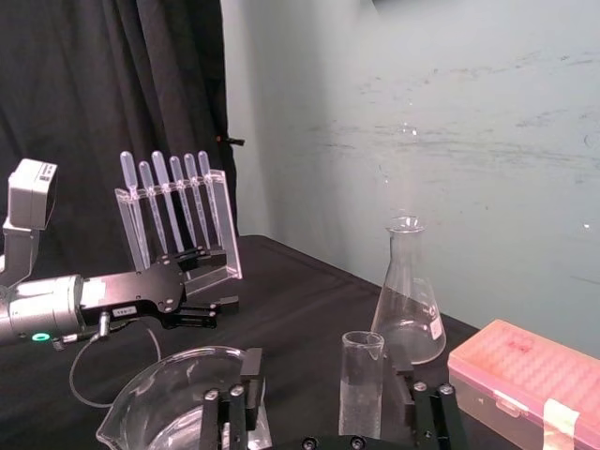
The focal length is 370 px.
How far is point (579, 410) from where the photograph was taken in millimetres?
267

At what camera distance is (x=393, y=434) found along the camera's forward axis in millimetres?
328

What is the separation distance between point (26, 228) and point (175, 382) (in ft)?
0.562

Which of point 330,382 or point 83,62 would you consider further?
point 83,62

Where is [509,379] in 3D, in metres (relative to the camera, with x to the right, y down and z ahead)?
(0.170, 0.122, 0.302)

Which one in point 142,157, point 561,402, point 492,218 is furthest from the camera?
point 142,157

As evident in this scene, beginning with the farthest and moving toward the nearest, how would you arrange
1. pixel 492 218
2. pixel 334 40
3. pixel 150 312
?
pixel 334 40 > pixel 492 218 > pixel 150 312

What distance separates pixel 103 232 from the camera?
1.183 metres

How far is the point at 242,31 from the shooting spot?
4.017 feet

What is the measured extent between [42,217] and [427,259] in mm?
746

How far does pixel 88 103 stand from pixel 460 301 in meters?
1.122

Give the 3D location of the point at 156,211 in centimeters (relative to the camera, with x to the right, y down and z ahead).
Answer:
(-22.8, -3.0, 56.8)

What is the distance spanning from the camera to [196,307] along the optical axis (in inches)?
14.78

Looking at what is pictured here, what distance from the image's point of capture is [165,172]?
572 mm

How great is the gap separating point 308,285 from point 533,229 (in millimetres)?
400

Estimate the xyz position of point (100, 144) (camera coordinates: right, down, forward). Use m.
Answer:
(-0.598, -0.255, 1.081)

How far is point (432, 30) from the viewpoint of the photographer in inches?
26.83

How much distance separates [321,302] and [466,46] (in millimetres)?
509

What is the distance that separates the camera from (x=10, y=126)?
3.345 feet

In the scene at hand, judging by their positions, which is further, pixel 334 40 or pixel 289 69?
pixel 289 69

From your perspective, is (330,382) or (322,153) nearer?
(330,382)

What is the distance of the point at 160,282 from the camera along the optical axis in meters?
0.387

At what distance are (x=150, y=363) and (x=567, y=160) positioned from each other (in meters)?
0.668
